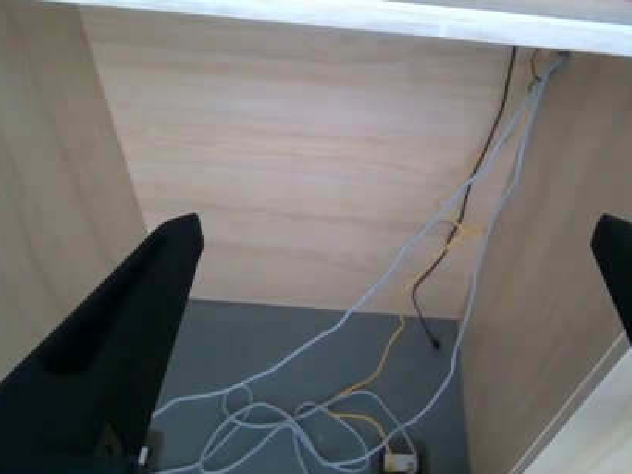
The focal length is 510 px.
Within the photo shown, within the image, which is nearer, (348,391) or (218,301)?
(348,391)

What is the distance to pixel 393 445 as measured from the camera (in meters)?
1.101

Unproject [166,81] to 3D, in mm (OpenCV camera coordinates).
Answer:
(-250, -264, 936)

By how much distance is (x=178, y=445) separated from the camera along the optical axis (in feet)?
3.681

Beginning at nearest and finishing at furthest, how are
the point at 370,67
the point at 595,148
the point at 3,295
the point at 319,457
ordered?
the point at 595,148, the point at 3,295, the point at 370,67, the point at 319,457

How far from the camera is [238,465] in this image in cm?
109.0

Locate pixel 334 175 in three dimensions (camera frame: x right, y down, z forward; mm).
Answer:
(42, -117, 1033)

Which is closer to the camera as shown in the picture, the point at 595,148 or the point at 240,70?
the point at 595,148

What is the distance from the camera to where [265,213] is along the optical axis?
1.122m

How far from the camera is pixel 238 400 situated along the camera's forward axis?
1176 millimetres

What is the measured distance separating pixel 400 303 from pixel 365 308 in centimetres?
9.0

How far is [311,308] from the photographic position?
1.323 m

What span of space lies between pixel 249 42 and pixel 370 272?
576mm

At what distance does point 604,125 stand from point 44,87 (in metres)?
0.768

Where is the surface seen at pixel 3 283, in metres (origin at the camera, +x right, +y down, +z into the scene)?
(-0.408, 0.063, 0.739)

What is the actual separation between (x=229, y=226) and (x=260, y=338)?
0.967ft

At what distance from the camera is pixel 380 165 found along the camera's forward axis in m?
1.004

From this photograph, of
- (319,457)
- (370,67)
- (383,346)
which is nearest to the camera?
(370,67)

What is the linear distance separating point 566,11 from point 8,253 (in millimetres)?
727

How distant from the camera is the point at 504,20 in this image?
11.09 inches

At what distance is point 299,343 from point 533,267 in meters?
0.629

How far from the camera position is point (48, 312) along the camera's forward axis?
0.846 m
